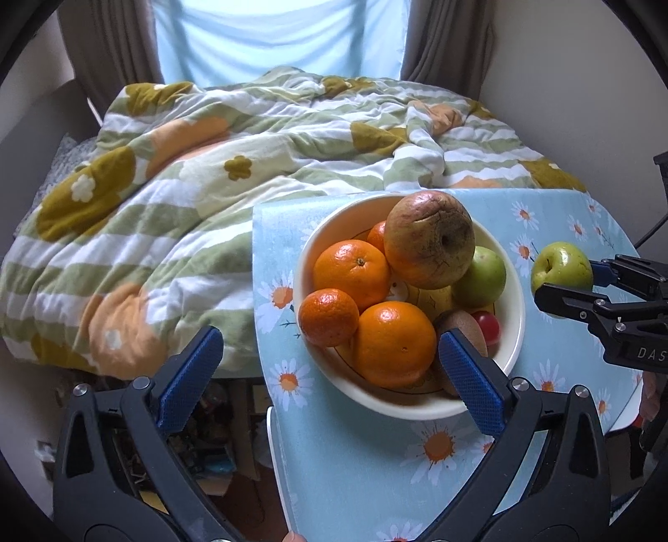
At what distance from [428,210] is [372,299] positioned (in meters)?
0.071

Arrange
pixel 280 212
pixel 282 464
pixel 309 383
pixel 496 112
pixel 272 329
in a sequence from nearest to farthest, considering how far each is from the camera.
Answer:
pixel 282 464 < pixel 309 383 < pixel 272 329 < pixel 280 212 < pixel 496 112

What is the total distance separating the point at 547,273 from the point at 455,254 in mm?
71

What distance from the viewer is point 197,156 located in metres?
0.541

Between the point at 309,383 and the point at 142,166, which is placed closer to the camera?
the point at 309,383

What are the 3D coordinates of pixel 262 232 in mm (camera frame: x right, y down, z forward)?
(-71, -24, 257)

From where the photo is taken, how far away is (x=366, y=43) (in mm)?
1042

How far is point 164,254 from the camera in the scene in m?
0.458

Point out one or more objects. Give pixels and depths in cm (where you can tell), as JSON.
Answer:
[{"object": "apple", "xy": [562, 269]}, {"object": "kiwi", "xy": [465, 322], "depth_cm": 15.8}, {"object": "mandarin", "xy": [329, 312], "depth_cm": 14.8}, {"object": "bowl", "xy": [317, 234], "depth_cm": 21.2}]

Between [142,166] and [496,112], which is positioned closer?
[142,166]

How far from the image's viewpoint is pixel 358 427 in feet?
0.524

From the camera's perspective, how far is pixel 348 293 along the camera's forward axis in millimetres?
172

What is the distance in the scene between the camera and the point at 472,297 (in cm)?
18.6

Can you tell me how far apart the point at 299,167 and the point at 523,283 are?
0.526 metres

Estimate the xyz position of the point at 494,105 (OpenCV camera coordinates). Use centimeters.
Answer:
(86.7, -80.0, 99.8)

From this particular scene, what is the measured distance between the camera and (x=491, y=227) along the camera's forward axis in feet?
0.906

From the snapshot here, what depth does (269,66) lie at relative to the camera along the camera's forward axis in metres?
1.051

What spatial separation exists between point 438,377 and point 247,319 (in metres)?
0.292
